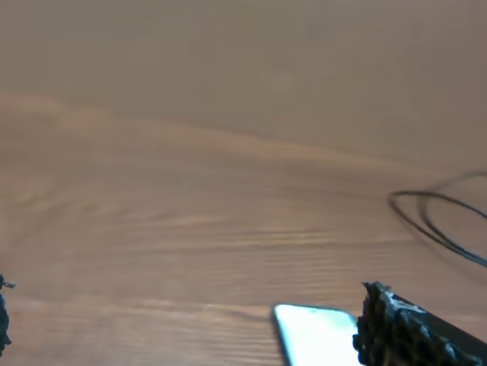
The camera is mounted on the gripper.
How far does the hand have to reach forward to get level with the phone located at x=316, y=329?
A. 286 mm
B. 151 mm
B.
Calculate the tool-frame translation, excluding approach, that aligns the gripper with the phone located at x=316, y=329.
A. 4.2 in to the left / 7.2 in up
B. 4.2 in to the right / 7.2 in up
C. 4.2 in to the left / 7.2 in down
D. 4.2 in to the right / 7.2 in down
D.
